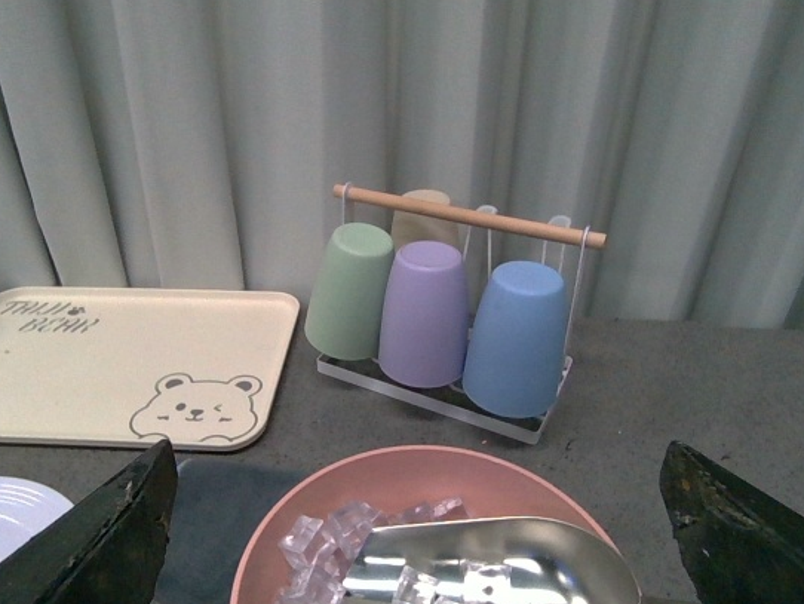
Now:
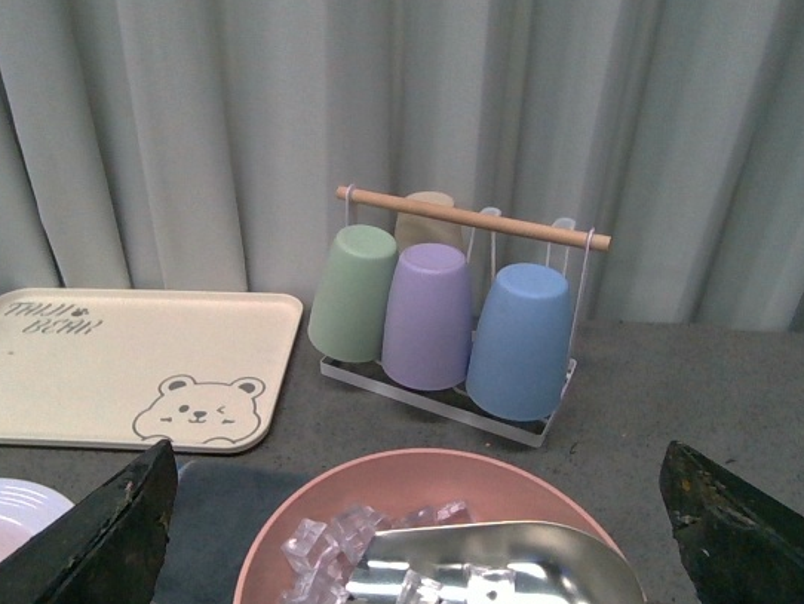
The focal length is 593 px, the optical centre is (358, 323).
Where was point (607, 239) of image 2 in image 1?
[603, 237]
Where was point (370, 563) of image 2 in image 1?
[366, 559]
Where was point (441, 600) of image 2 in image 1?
[437, 595]
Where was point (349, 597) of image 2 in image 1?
[346, 593]
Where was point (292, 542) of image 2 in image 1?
[289, 539]
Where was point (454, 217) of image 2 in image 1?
[451, 215]
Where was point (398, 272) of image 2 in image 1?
[394, 270]
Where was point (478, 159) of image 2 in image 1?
[474, 157]
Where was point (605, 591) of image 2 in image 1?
[601, 586]
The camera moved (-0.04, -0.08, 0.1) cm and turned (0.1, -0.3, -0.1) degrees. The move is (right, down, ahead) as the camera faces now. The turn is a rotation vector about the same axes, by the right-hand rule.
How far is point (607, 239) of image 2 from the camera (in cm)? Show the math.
Match in image 1: (603, 237)
Lens distortion: small
Without the rotation = (603, 237) rotated by (-0.1, 0.3, 0.1) degrees = (607, 238)
Parallax in y = 238 − 239 = -1 px, too small to triangulate
Estimated depth ≈ 45.6 cm
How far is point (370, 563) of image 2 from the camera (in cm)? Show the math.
Match in image 1: (366, 559)
Lens distortion: small
Without the rotation = (366, 559) rotated by (-0.1, 0.3, 0.1) degrees = (369, 560)
Parallax in y = 560 − 563 = -3 px, too small to triangulate
Estimated depth ≈ 32.0 cm
